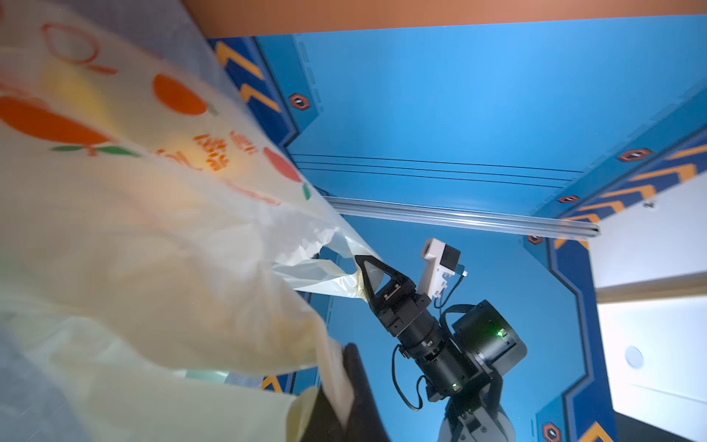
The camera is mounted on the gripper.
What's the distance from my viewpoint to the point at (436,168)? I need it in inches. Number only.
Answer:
25.8
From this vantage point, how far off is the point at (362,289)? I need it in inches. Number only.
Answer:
14.2
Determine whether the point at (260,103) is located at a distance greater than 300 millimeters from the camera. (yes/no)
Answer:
Yes
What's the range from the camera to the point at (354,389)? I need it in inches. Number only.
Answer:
2.8
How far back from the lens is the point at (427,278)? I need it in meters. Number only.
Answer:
0.353
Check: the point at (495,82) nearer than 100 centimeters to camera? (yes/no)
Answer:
Yes
